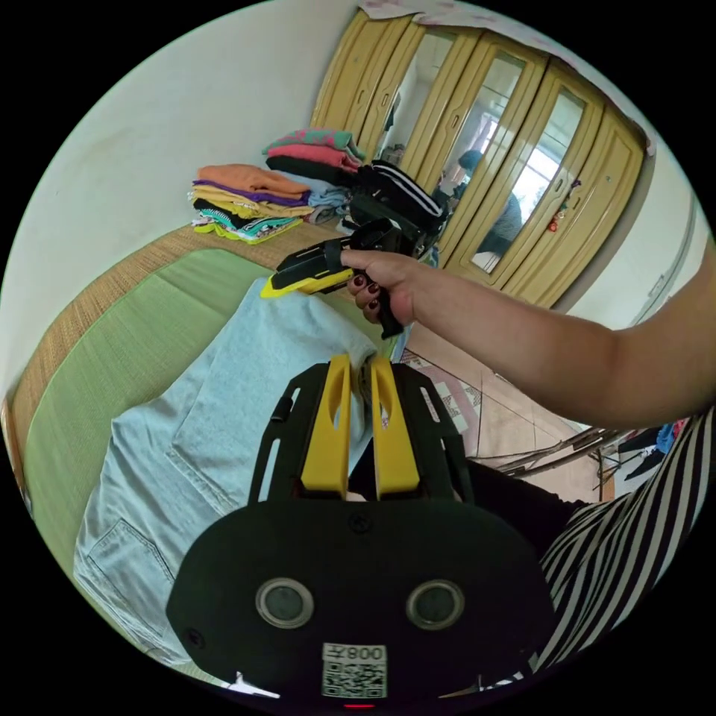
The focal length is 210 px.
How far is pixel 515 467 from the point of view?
2.141 ft

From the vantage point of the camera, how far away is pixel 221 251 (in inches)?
15.78

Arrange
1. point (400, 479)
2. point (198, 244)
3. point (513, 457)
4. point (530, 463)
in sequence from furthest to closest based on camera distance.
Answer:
point (513, 457), point (530, 463), point (198, 244), point (400, 479)

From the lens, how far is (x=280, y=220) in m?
0.470

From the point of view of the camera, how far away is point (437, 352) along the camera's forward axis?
1.027m

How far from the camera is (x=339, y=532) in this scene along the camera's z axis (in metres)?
0.045

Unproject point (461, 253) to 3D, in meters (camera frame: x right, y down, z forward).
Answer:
(0.433, -0.485, 0.775)

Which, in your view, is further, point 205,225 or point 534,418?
point 534,418

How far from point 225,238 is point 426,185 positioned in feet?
2.451

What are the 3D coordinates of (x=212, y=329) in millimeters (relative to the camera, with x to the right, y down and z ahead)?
(-237, -58, 286)

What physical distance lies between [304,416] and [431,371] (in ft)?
3.052

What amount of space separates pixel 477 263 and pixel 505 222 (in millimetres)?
225

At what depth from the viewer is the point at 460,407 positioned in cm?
87.3

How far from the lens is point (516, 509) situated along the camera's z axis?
6.28 inches

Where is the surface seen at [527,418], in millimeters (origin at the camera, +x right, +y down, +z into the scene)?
(1004, 314, 1011)

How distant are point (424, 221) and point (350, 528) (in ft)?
2.157

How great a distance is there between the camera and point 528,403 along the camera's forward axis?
1.087 m

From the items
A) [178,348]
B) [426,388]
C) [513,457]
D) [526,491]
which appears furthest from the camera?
[513,457]

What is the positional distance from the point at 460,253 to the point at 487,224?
0.174 m

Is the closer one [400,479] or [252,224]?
[400,479]

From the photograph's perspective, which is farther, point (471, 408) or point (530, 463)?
point (471, 408)

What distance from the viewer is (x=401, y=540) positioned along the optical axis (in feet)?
0.139

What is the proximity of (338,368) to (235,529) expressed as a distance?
0.277ft
